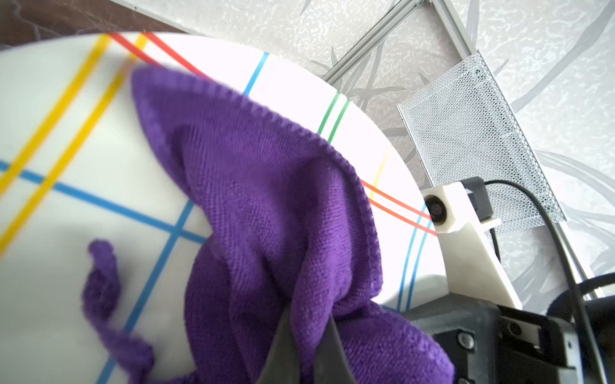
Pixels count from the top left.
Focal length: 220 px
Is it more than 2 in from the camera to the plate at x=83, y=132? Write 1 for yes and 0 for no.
1
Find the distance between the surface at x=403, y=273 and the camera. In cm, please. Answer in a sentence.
Along the camera's viewing axis, the surface at x=403, y=273 is 12.9 cm out.
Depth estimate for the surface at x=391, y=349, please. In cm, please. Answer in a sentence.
In this image, the depth of the surface at x=391, y=349 is roughly 7.4 cm.
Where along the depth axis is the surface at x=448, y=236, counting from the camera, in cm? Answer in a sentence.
The camera sees the surface at x=448, y=236 at a depth of 15.4 cm.
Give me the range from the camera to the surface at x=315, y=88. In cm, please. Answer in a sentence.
The surface at x=315, y=88 has a depth from the camera of 11.5 cm.
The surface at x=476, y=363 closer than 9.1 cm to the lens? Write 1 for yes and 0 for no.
0
